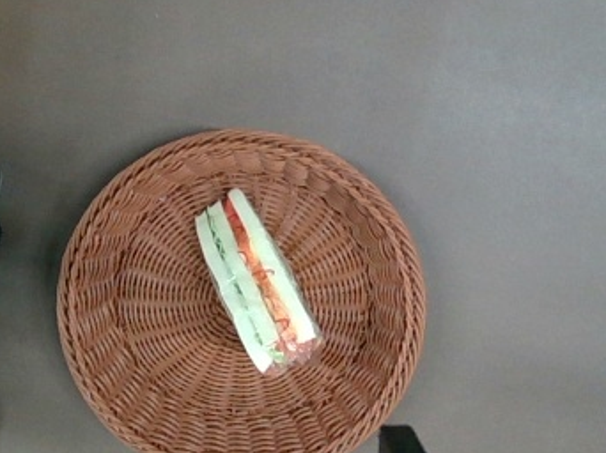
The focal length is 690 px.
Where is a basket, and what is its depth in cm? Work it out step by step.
Location: (128, 381)
Edge pixels: (57, 306), (424, 306)
Span in pixels = 424 − 57 = 367 px
Actual span ≈ 29.0 cm
Depth = focal length × actual span ÷ span in pixels = 690 × 29.0 ÷ 367 = 54.5 cm
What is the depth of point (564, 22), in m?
0.562
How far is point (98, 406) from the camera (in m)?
0.556
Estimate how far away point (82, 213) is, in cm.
58.8
